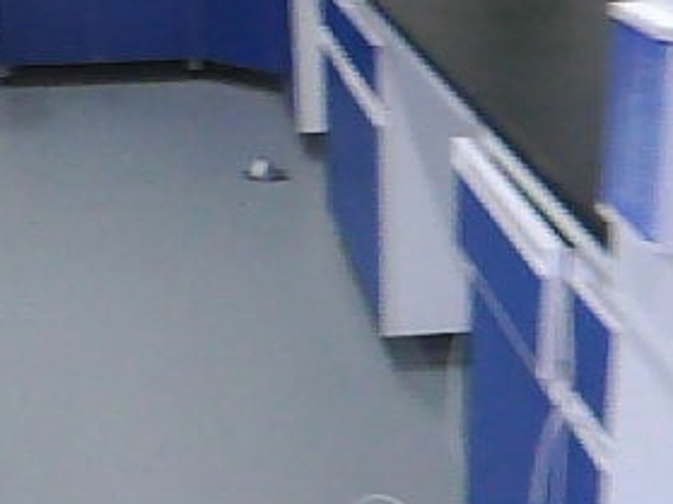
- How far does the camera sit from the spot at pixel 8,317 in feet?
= 9.0
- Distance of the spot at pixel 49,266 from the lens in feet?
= 9.9
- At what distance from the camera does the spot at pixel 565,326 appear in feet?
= 4.1
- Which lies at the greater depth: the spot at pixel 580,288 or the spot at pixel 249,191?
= spot at pixel 249,191
